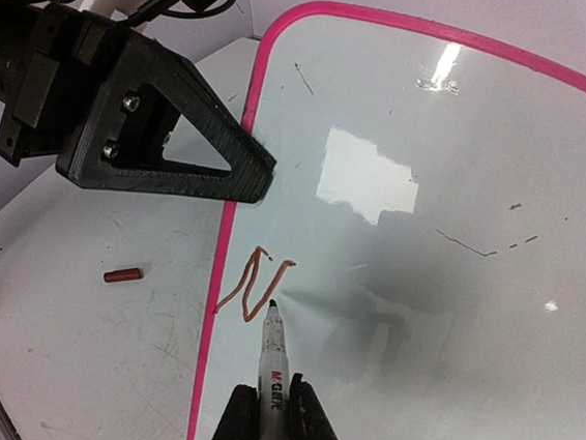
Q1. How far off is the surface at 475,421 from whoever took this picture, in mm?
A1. About 131 mm.

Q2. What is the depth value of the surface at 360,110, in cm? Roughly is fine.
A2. It's roughly 13 cm from the lens.

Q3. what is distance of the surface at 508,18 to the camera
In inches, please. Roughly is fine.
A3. 16 in, roughly.

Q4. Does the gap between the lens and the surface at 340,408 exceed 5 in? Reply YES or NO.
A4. YES.

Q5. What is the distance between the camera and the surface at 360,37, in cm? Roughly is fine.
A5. The depth is 12 cm.

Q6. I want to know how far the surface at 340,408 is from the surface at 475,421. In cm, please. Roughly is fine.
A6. 7 cm or so.

